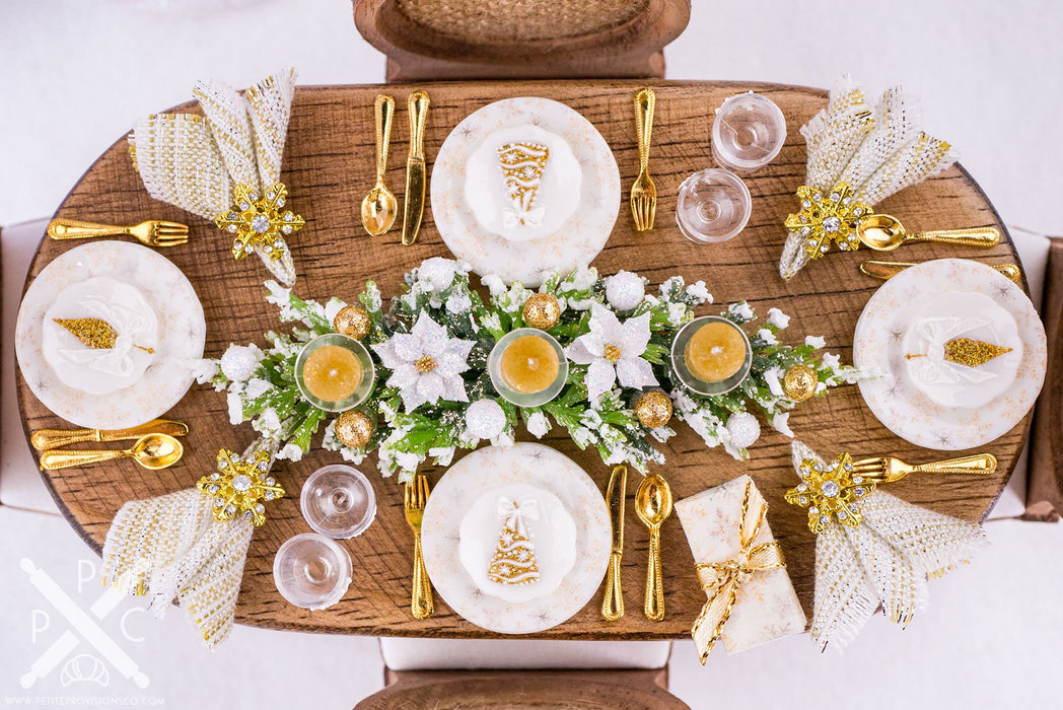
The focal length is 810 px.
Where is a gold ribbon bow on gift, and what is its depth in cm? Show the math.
Pixel: (732, 576)
Edges: (699, 659), (767, 504)
Apparent size = √((767 − 699)² + (659 − 504)²) = 169 px
Physical size ≈ 2.3 cm
Distance from the camera = focal length × physical size / apparent size = 810 × 2.3 / 169 = 11.0 cm
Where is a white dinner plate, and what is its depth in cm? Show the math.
Pixel: (500, 475)
Edges: (455, 465), (578, 609)
Apparent size = √((578 − 455)² + (609 − 465)²) = 189 px
Physical size ≈ 2.6 cm
Distance from the camera = focal length × physical size / apparent size = 810 × 2.6 / 189 = 11.1 cm
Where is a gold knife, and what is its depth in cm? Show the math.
Pixel: (901, 266)
Edges: (860, 268), (1021, 272)
Apparent size = √((1021 − 860)² + (272 − 268)²) = 161 px
Physical size ≈ 2.2 cm
Distance from the camera = focal length × physical size / apparent size = 810 × 2.2 / 161 = 11.1 cm
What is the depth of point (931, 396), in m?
0.110
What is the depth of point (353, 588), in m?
0.113
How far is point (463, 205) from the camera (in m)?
0.111
